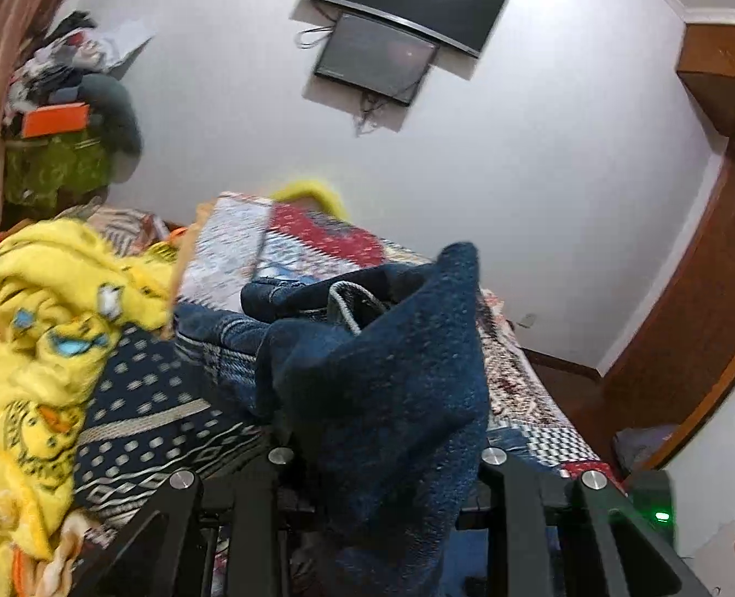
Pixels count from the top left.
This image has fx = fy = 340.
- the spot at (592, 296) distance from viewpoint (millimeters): 1649
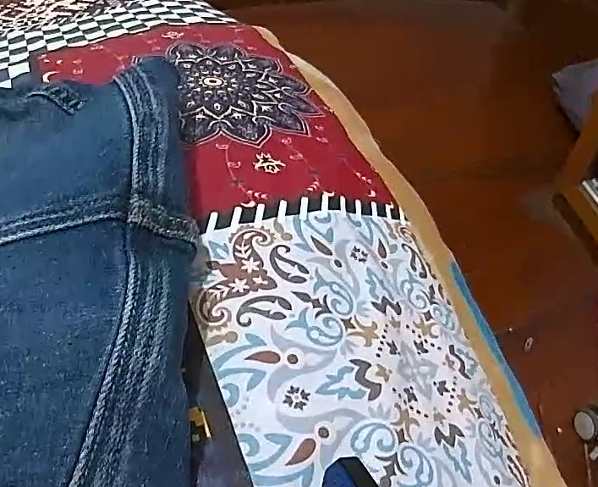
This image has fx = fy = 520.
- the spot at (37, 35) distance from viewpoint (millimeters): 362
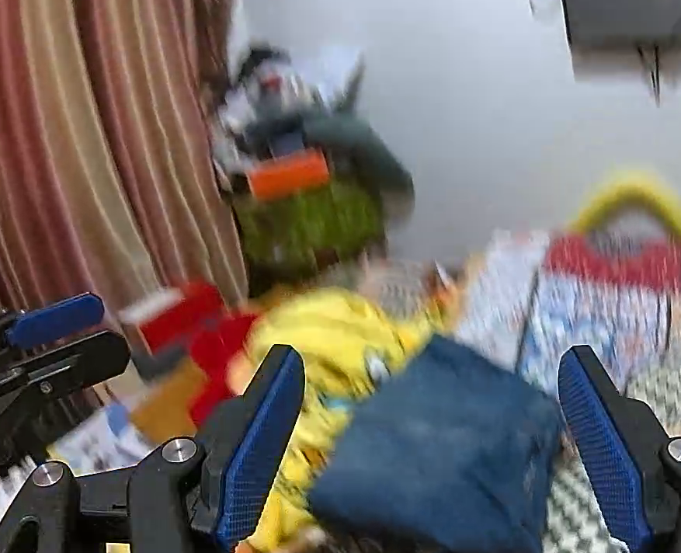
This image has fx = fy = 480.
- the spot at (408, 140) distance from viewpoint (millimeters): 1792
